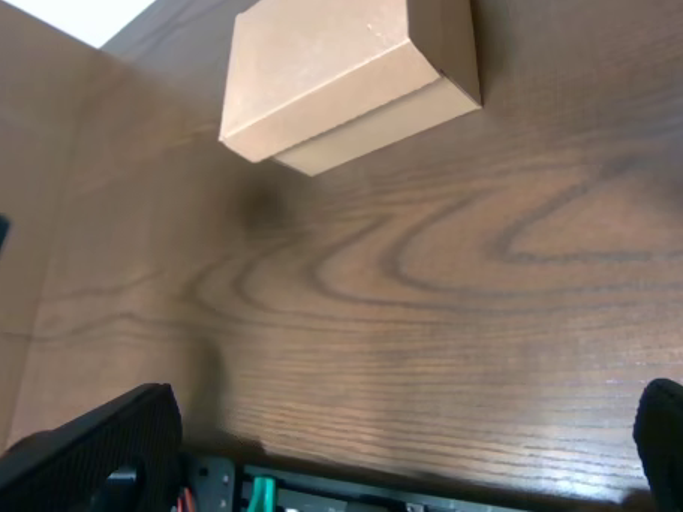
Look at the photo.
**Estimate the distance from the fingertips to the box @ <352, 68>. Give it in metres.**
0.280

